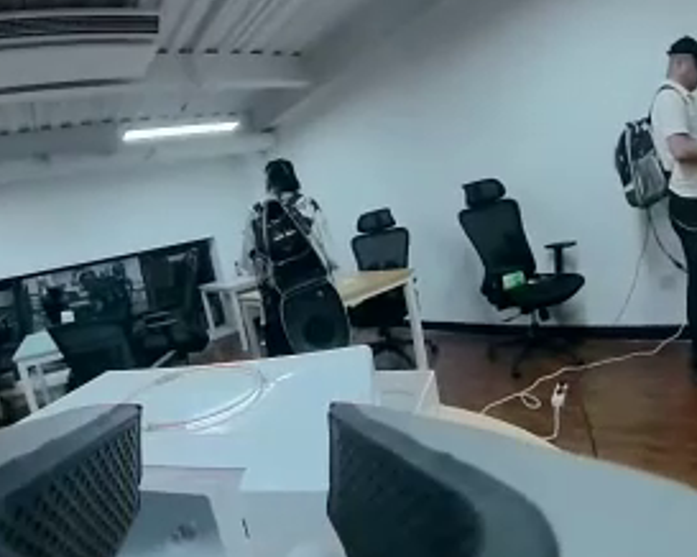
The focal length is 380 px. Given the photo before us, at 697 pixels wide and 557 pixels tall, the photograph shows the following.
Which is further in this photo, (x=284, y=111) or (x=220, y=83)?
(x=284, y=111)

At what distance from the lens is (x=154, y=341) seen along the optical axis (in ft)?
8.779

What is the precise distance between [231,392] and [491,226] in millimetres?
2522

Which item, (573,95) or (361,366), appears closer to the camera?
(361,366)

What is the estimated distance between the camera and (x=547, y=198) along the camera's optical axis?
102.56 inches

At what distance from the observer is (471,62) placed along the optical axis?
2622mm

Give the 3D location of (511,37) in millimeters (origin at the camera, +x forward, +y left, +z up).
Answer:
(2350, -1197, 1565)

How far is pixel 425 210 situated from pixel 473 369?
1.364 metres

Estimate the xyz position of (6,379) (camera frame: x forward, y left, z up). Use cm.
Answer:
(313.3, 360.7, -127.7)

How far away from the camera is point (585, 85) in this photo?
2176 mm

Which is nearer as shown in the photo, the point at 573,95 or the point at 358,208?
the point at 573,95

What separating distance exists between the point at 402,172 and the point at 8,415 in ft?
14.123

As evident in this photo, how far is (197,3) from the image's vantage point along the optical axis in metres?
2.232

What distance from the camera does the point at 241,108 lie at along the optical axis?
14.537ft

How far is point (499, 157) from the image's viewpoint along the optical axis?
274.9 cm

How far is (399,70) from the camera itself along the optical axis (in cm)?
303.8

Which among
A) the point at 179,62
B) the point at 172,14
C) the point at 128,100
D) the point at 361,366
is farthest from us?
the point at 128,100

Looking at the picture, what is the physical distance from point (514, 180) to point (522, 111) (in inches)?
18.86

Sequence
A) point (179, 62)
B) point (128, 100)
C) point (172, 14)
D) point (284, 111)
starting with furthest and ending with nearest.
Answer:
point (284, 111) → point (128, 100) → point (179, 62) → point (172, 14)

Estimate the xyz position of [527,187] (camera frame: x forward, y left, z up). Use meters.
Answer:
(2.686, -1.272, 0.597)

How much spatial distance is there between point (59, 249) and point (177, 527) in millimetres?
4194

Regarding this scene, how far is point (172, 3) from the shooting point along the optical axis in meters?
2.110

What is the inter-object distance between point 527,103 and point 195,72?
2.672m
